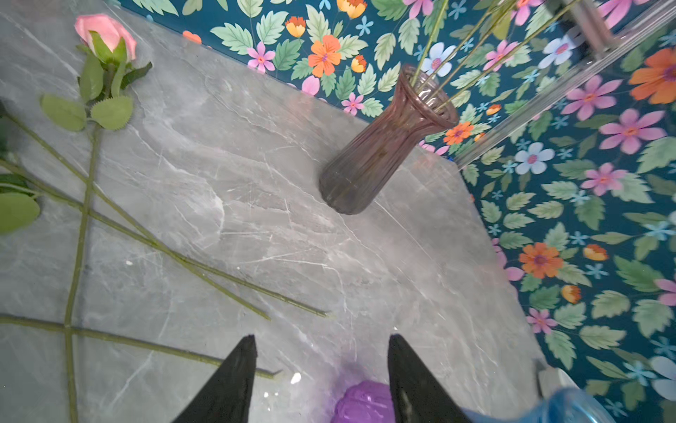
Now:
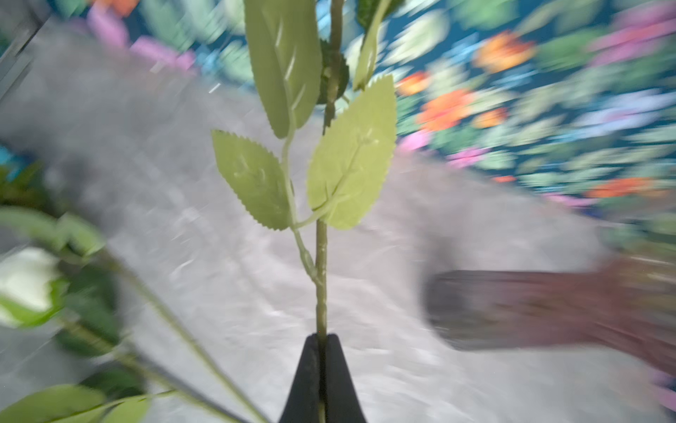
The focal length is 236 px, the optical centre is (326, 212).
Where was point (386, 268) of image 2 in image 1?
[284, 160]
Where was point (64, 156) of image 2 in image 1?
out of view
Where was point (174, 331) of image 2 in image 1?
[63, 164]
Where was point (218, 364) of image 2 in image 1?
[114, 196]
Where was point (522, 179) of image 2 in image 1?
hidden
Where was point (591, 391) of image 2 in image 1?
[452, 259]
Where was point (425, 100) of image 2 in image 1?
[306, 45]
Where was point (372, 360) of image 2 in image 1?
[272, 215]
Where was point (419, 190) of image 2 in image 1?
[313, 118]
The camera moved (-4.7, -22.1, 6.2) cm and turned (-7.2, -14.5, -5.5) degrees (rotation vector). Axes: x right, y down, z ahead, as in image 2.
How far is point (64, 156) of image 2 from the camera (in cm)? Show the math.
Match in image 1: out of view, so can't triangulate
Estimated depth ~ 26.1 cm
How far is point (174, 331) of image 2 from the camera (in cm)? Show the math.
Match in image 1: (63, 164)
Lens distortion: small, but non-square pixels can throw off triangulation
Estimated depth ~ 24.2 cm
